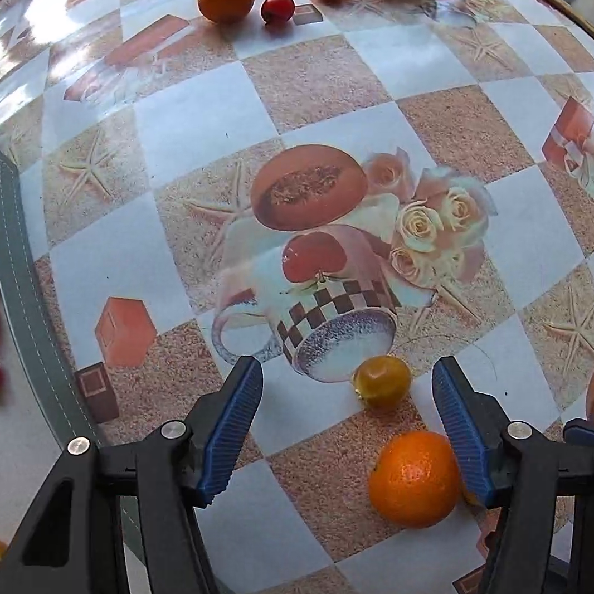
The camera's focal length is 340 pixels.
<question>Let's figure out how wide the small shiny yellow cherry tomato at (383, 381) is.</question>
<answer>About 0.021m</answer>
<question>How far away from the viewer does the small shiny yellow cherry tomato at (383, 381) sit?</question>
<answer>About 0.118m</answer>
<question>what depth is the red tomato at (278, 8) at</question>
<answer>About 0.157m</answer>
